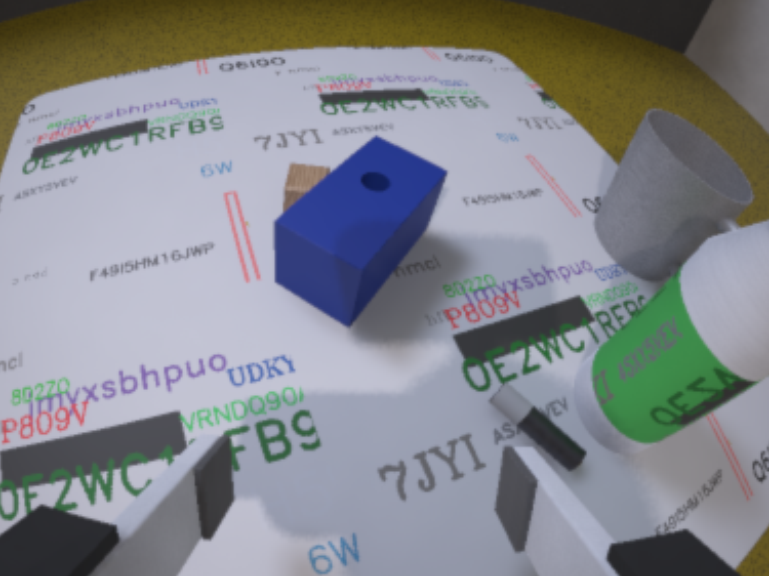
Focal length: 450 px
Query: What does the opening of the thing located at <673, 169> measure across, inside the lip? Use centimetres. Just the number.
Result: 7
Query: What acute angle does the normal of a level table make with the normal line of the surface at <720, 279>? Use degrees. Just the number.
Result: 64
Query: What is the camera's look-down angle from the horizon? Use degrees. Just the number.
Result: 52
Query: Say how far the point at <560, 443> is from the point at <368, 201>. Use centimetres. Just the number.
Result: 12
